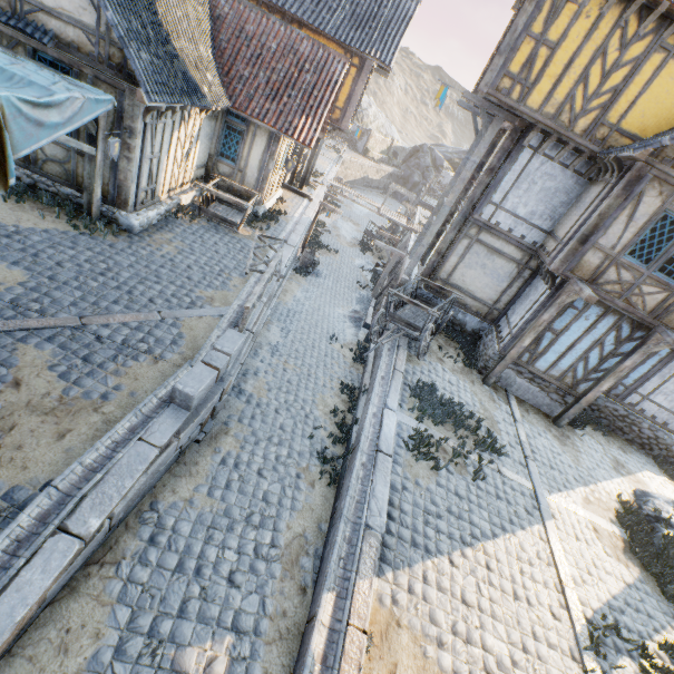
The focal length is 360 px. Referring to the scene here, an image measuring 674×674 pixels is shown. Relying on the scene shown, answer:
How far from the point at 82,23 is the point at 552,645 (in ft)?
49.5

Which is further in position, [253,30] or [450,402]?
[253,30]

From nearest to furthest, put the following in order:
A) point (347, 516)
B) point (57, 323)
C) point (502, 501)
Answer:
1. point (347, 516)
2. point (57, 323)
3. point (502, 501)

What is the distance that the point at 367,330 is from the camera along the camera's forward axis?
16.8m

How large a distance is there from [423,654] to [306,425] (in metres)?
4.88

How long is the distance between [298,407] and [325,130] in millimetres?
13597

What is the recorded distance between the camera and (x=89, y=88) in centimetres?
778

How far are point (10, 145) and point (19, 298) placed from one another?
2629mm

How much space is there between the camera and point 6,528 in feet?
13.4

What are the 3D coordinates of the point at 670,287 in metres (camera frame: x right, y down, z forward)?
(8.70, -1.28, 9.15)

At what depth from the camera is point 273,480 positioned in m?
6.95

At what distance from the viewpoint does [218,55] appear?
12359 mm

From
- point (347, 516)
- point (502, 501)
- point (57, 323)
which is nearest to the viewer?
point (347, 516)

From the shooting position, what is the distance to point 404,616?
5.18m

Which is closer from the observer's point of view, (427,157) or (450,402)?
(450,402)

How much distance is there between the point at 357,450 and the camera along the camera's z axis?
7.21m

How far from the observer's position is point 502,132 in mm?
12493

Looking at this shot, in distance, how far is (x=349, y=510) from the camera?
606 cm

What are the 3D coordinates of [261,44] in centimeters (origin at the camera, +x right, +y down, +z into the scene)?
(-270, -1049, 1265)

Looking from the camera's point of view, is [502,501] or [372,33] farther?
[372,33]

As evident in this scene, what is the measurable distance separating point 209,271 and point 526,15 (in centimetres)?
1054

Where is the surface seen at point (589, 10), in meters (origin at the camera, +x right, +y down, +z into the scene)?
(6.18, -7.97, 8.49)

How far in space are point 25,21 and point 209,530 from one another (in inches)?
446
